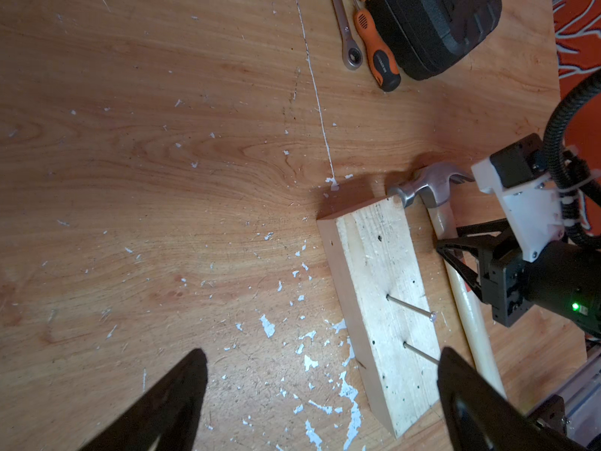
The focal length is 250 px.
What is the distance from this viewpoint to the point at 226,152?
0.723 ft

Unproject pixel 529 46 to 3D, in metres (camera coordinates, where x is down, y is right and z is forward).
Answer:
(-0.307, 0.420, 0.418)

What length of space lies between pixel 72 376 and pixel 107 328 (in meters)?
0.03

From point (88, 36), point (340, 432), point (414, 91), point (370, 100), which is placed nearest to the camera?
point (88, 36)

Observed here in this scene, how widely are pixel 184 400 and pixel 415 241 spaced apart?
27.9 centimetres

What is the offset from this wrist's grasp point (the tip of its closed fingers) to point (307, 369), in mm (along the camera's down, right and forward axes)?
(79, -1, 146)

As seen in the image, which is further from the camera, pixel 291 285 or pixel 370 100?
pixel 370 100

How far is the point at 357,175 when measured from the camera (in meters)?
0.27

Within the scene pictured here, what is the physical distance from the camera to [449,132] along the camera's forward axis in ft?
1.08

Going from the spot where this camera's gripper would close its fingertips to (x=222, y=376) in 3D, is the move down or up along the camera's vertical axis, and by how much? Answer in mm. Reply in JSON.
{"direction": "down", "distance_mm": 66}

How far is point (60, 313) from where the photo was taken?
7.09 inches

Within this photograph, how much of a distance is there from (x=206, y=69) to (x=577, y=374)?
2.472 ft

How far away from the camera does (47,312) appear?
178 millimetres

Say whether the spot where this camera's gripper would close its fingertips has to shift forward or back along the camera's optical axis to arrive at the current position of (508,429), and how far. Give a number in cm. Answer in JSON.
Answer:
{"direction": "back", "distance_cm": 3.8}

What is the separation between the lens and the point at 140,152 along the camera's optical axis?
0.20 meters

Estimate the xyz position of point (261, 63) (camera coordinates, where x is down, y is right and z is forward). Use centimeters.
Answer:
(-14.1, -3.4, 23.4)

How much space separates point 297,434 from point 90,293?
0.659 feet

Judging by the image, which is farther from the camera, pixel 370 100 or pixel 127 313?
pixel 370 100

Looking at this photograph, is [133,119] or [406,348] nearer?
[133,119]

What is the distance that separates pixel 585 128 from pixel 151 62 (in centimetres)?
78.8

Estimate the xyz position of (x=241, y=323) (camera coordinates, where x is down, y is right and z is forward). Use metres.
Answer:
(0.077, -0.048, 0.221)

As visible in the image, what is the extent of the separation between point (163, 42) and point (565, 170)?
0.32 metres

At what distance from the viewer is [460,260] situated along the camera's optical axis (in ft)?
0.93

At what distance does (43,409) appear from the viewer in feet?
0.58

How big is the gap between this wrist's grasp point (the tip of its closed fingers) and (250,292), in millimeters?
138

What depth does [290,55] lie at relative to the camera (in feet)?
0.80

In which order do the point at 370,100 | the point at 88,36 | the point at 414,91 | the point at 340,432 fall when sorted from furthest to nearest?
1. the point at 414,91
2. the point at 370,100
3. the point at 340,432
4. the point at 88,36
